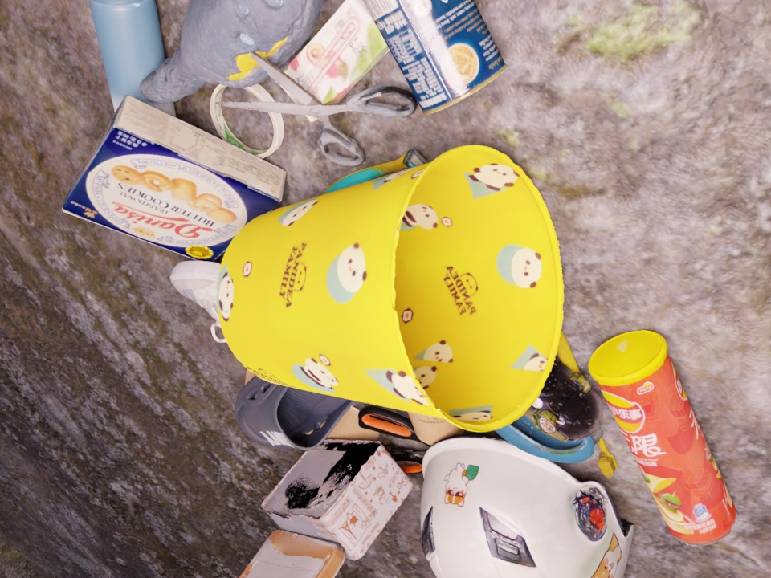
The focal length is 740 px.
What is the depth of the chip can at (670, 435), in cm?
70.0
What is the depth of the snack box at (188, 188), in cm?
79.9
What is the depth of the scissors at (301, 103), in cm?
65.1
